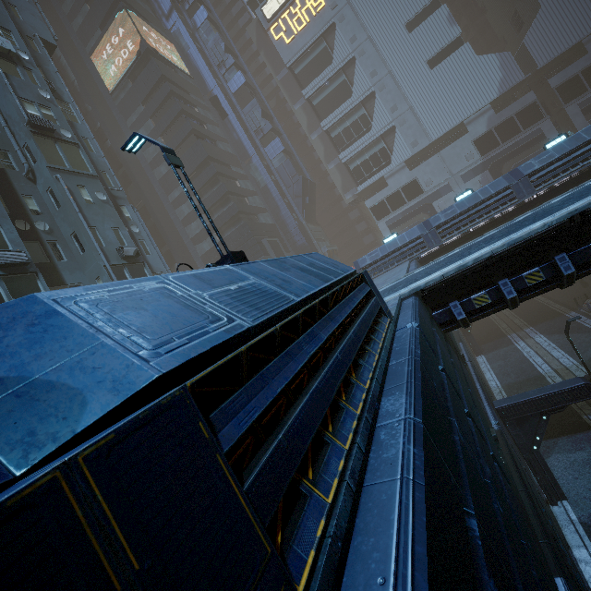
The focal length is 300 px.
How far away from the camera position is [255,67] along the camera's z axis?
64.2 m

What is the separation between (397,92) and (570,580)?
51711 mm

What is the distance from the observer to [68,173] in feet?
59.0

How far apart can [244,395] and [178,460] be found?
58 centimetres

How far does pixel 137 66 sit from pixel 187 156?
14.2 meters

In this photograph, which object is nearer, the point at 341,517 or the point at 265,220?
the point at 341,517

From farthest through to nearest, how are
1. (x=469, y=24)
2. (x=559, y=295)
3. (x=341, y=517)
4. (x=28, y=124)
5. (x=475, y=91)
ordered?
(x=469, y=24) → (x=475, y=91) → (x=559, y=295) → (x=28, y=124) → (x=341, y=517)

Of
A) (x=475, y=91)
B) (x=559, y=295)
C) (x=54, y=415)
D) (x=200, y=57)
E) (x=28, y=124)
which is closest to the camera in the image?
(x=54, y=415)

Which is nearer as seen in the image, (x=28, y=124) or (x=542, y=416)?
(x=542, y=416)

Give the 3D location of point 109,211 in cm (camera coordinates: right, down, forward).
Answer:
(-1204, -547, 1912)

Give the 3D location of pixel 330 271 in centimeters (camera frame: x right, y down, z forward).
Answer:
(58, -41, 493)

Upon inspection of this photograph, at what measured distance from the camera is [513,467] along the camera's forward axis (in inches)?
347

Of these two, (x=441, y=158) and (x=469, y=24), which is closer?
(x=441, y=158)

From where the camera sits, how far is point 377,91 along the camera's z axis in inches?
1722

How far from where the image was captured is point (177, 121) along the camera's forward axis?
38.5 metres

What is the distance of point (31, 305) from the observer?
157cm

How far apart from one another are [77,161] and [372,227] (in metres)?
55.7

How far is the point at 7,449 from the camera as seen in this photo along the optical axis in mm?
1108

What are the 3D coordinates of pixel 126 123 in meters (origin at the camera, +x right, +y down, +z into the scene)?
(-23.36, -23.88, 40.97)

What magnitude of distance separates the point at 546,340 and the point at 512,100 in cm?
3608

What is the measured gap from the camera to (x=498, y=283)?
26.4ft

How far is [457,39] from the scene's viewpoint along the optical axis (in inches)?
1553

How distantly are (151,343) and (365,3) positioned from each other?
59.6 meters
